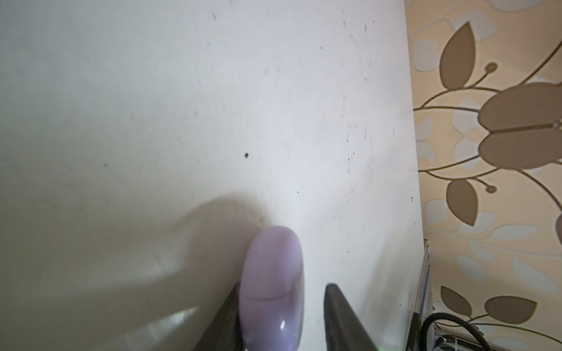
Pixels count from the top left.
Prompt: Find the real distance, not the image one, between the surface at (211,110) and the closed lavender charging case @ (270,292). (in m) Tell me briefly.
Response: Roughly 0.070 meters.

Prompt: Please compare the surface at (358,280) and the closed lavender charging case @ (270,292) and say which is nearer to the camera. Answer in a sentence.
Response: It looks like the closed lavender charging case @ (270,292) is nearer.

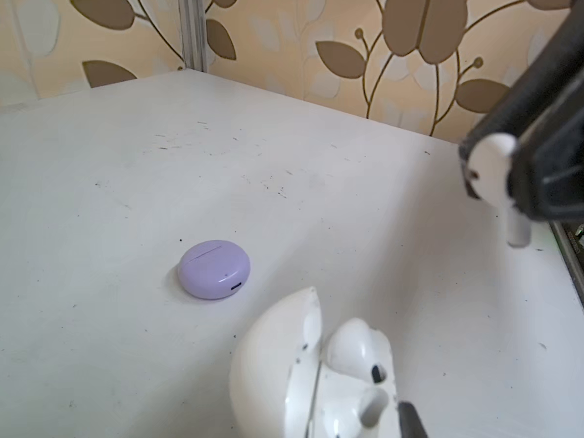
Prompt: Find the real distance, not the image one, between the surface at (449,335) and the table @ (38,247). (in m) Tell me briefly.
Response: Roughly 0.317 meters.

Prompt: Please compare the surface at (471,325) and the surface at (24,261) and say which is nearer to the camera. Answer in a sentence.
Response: It looks like the surface at (471,325) is nearer.

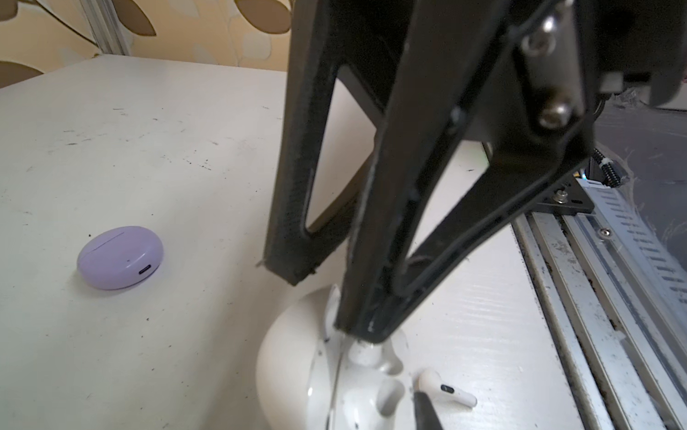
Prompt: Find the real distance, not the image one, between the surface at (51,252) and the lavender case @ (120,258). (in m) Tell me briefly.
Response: Roughly 0.077 meters.

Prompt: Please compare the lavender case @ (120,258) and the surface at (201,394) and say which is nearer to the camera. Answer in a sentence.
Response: It looks like the surface at (201,394) is nearer.

